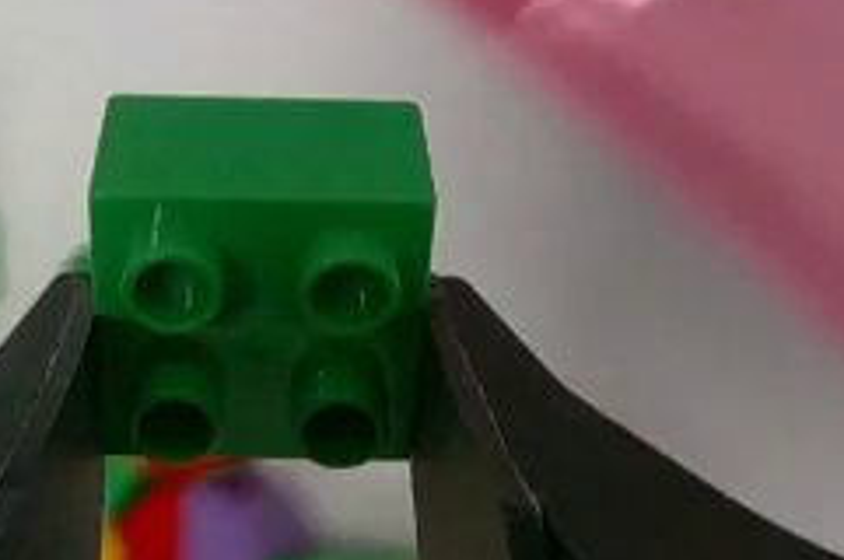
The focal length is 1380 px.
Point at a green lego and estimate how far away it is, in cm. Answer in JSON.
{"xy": [257, 229], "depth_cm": 12.5}
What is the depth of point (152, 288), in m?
0.127
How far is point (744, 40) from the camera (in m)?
0.287
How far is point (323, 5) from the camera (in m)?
0.343
